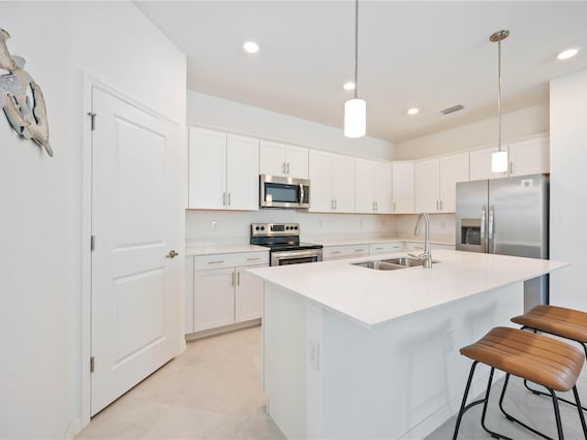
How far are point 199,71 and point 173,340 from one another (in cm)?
262

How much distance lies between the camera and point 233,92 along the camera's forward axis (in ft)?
10.8

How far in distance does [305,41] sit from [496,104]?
2.77 m

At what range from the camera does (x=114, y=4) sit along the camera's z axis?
6.07ft

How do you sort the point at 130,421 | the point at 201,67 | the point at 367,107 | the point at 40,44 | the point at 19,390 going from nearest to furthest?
the point at 19,390 → the point at 40,44 → the point at 130,421 → the point at 201,67 → the point at 367,107

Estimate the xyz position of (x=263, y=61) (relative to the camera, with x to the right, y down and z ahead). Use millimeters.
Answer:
(-287, -1542, 2632)

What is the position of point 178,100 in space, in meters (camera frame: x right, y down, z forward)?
(-1.02, -1.07, 2.47)

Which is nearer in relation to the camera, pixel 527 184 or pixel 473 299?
pixel 473 299

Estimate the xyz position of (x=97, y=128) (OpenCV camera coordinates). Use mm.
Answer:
(-1217, -572, 1752)

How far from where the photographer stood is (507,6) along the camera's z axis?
71.6 inches

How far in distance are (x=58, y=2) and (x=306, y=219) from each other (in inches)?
128

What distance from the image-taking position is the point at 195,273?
276cm

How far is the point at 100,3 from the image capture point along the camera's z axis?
1766mm

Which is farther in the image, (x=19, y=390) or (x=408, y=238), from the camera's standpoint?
(x=408, y=238)

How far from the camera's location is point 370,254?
4071 mm

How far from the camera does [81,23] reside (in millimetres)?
1656

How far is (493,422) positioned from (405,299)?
123 centimetres

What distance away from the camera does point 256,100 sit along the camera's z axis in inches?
138

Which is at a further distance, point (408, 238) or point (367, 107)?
point (408, 238)

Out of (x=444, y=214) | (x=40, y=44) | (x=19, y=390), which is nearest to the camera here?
(x=19, y=390)

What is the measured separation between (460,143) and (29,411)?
5307 mm

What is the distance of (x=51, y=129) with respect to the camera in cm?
140

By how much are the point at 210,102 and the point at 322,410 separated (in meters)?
3.43
